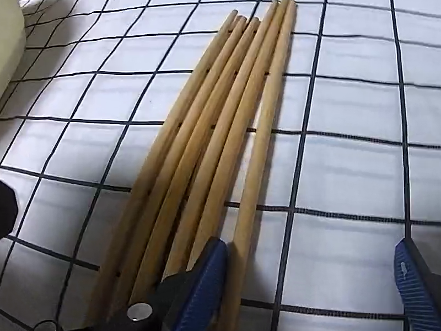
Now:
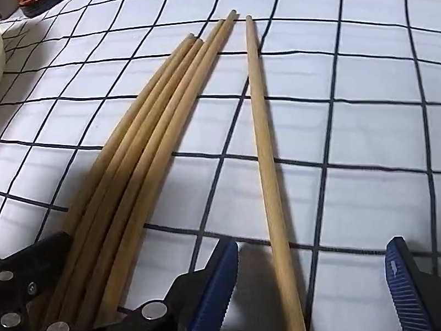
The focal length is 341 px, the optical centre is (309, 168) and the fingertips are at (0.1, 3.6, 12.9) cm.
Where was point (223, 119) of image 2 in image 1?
[296, 97]
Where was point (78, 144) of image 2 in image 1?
[129, 120]
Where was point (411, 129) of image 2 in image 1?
out of view
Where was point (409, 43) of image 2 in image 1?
out of view
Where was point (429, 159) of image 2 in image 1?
out of view
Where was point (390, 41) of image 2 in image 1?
out of view
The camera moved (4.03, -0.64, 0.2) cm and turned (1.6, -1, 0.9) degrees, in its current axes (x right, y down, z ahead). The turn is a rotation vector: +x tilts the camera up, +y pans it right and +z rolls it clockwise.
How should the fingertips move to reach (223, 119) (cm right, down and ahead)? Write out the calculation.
Same point in image 1: (296, 97)
Lens distortion: small
Without the rotation = (296, 97) rotated by (-1.6, 1, -0.9) degrees = (301, 107)
Disparity in x = 301 - 223 = 78 px
Pixels from centre = 301 - 309 = -8 px
Depth = (focal length * move right - pixels from centre * move ahead) / disparity = (341 * 4.03 - (-8) * 0.2) / 78 = (1374.23 - (-1.6)) / 78 = 1375.83 / 78 = 17.6 cm
Right of the camera: about -4.6 cm
Down from the camera: about -2.6 cm
Offset = (right, down, depth) - fingertips = (-4.6, -2.6, 17.6) - (0.1, 3.6, 12.9) = (-4.7, -6.2, 4.7) cm
Between the fingers? no
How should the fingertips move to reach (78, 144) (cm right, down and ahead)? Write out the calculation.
Same point in image 1: (129, 120)
Lens distortion: too large to triangulate
Depth by eye: about 16.6 cm
Right of the camera: about -13.6 cm
Down from the camera: about -1.4 cm
Offset = (right, down, depth) - fingertips = (-13.6, -1.4, 16.6) - (0.1, 3.6, 12.9) = (-13.7, -5.0, 3.7) cm
Between the fingers? no
